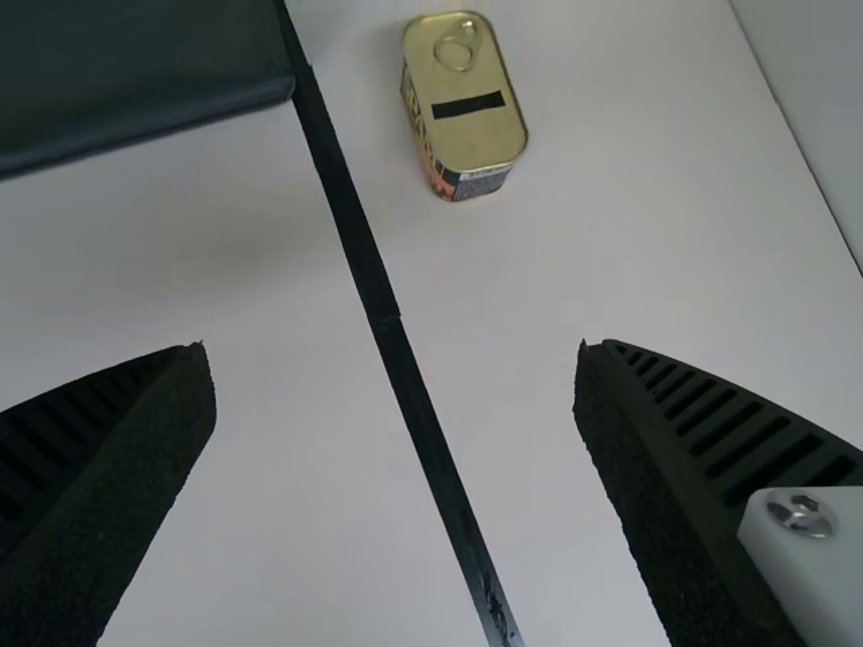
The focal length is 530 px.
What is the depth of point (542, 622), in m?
0.30
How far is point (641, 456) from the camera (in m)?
0.08
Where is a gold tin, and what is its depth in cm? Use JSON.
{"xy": [456, 90], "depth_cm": 30.3}
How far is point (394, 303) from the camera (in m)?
0.33
